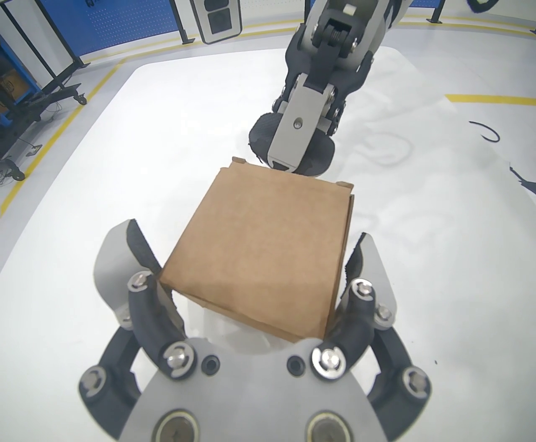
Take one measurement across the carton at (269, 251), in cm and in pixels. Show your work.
Physical size ≈ 8.0 cm
Edge pixels: (182, 233), (341, 267)
Size in pixels = √((341 − 182)² + (267 − 233)²) = 163 px
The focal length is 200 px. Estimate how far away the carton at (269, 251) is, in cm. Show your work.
Depth = focal length × physical size / size in pixels = 200 × 8.0 / 163 = 9.8 cm
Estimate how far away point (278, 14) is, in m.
2.12
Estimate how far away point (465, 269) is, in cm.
15.9
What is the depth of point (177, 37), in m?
2.35
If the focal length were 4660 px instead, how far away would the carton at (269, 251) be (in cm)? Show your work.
Depth = focal length × physical size / size in pixels = 4660 × 8.0 / 163 = 228.7 cm
